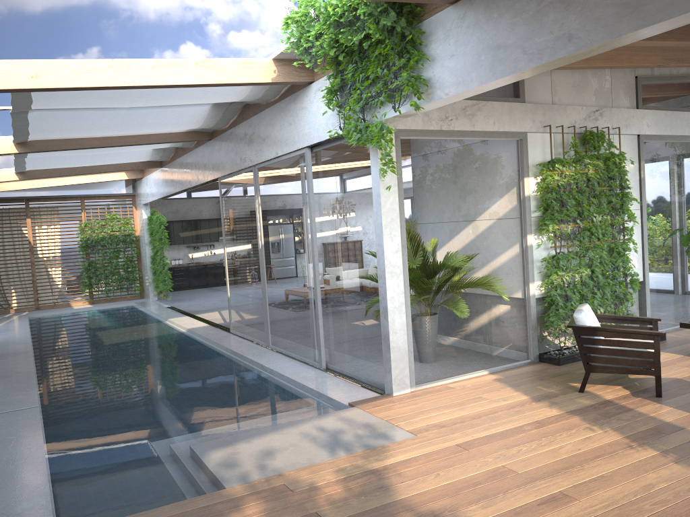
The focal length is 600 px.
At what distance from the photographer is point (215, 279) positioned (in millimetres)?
19981

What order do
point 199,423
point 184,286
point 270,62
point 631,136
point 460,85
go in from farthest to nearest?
point 184,286, point 631,136, point 270,62, point 199,423, point 460,85

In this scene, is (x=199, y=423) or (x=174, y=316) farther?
(x=174, y=316)

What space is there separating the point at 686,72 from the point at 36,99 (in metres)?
8.31

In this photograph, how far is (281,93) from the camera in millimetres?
7784

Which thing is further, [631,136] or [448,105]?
[631,136]

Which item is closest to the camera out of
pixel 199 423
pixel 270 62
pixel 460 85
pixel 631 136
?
pixel 460 85

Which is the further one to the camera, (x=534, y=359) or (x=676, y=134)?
(x=676, y=134)

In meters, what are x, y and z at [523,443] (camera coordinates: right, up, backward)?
(1.35, -1.40, -4.49)

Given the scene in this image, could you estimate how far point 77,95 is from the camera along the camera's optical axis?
6572mm

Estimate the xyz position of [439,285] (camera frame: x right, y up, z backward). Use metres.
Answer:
(1.00, -0.28, -6.29)

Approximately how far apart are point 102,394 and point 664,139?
26.0 feet

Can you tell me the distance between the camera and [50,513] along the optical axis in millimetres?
3892

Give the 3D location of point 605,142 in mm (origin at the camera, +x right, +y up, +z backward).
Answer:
(3091, 1380, -7093)

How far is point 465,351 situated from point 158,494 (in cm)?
352

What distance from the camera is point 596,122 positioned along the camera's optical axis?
7.32 metres

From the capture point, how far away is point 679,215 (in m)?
8.25

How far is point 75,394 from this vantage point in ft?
23.8

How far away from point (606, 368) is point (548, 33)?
10.4 feet

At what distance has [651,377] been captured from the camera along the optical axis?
5987mm

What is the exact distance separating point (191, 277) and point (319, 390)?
550 inches

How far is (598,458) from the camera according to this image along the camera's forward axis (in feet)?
13.6

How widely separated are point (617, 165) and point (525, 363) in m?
2.71
